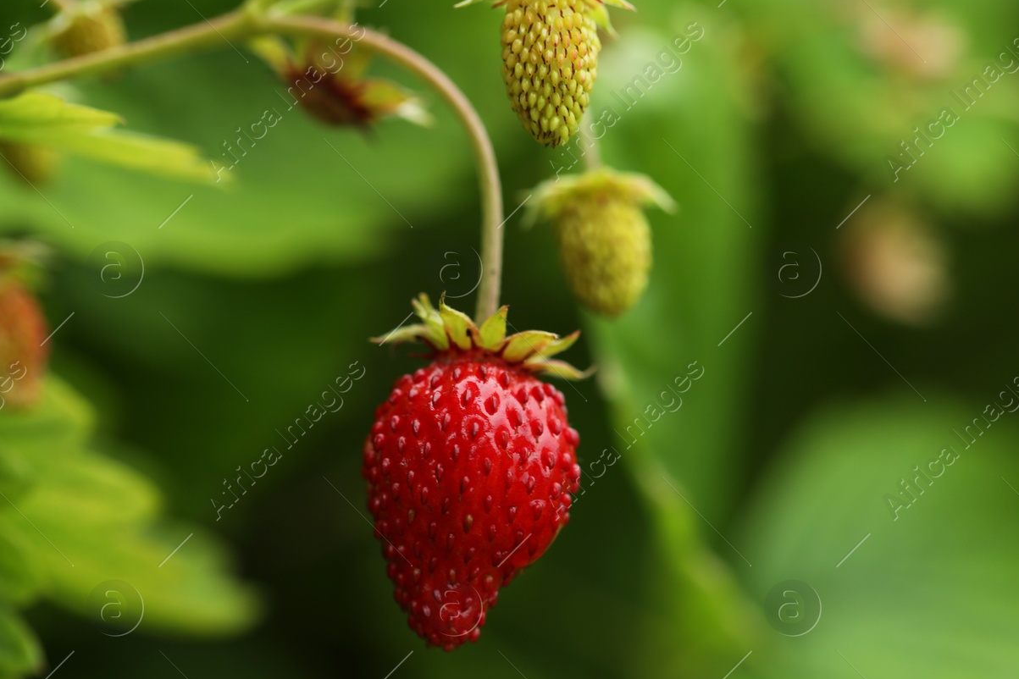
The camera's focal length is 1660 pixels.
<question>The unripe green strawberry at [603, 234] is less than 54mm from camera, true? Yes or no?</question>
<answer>no</answer>
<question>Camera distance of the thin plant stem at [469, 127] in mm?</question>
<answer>98mm</answer>
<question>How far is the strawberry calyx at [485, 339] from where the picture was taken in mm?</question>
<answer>101mm</answer>
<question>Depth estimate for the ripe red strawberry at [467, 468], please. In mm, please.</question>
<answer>101mm</answer>
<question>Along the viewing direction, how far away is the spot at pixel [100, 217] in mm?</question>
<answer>151mm</answer>
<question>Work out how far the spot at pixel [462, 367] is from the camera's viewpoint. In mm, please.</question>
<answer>102mm</answer>
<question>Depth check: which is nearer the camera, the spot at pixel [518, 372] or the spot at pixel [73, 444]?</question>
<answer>the spot at pixel [518, 372]</answer>
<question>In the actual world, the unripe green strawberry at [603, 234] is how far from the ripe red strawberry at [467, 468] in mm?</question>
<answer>18mm</answer>
